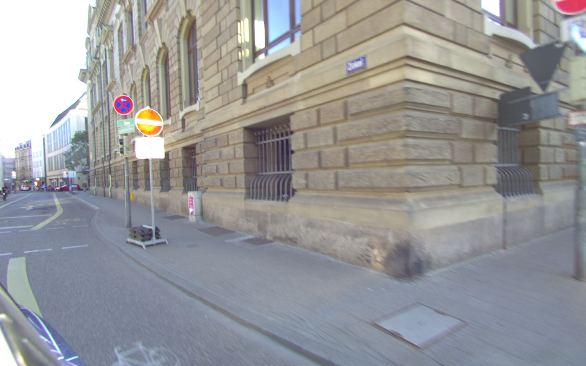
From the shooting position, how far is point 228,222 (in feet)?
27.5

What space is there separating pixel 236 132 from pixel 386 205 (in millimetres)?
4974

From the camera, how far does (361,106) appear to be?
476 cm

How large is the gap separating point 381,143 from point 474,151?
5.92ft

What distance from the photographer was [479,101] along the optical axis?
520cm

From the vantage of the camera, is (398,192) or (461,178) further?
(461,178)

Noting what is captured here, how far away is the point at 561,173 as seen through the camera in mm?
7159

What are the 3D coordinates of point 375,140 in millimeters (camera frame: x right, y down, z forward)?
(1340, -624, 4706)

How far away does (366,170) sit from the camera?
4833mm

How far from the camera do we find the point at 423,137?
4.44m

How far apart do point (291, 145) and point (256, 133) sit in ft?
4.52

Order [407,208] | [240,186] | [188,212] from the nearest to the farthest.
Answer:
[407,208], [240,186], [188,212]

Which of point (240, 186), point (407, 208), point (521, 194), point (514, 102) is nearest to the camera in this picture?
point (407, 208)

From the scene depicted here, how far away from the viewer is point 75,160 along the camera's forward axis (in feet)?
193

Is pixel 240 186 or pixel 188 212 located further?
pixel 188 212

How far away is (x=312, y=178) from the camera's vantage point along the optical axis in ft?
18.9

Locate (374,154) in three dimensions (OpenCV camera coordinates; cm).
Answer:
(130, -41, 459)

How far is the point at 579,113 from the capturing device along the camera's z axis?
4171mm

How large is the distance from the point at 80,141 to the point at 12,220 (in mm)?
53419

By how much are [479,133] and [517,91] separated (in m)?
0.95

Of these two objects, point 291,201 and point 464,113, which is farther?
point 291,201

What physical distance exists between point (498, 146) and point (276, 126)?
4.75m

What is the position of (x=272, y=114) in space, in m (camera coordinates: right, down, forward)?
(-0.35, -1.49, 6.89)
